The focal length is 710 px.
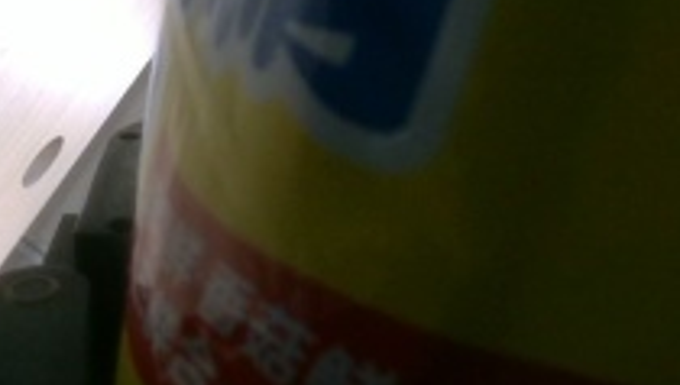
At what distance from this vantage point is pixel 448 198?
0.053 metres

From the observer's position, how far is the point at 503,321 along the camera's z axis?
0.180 ft

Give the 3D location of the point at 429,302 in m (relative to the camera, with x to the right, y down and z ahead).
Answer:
(0.006, 0.008, 0.055)

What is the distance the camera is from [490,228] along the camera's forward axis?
5.3 cm

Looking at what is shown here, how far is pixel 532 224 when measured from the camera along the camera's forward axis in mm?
53

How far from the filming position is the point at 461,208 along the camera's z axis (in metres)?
0.053

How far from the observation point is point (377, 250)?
5.5 cm

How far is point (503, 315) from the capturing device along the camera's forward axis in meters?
0.055

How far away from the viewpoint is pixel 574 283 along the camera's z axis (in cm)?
5.4

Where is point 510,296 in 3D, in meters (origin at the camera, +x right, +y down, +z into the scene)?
(0.012, 0.007, 0.054)

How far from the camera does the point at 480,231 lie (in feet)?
0.174
